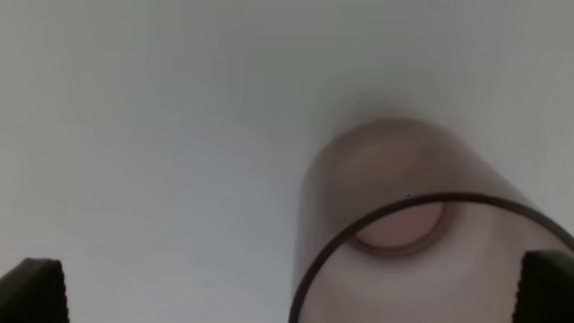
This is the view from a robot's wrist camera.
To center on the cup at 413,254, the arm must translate right.
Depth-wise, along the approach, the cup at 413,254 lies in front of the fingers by 4 inches.
